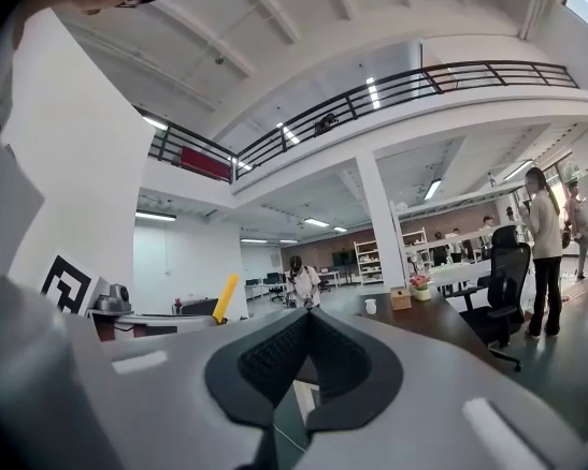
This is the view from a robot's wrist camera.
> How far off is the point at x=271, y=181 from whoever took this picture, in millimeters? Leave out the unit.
2369
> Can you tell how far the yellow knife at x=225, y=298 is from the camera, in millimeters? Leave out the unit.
180
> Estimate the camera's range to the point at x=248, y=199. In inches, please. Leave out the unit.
103.6
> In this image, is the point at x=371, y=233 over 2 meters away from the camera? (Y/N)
Y
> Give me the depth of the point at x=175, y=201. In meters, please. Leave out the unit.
2.394
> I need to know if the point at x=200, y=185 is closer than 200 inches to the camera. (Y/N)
Y
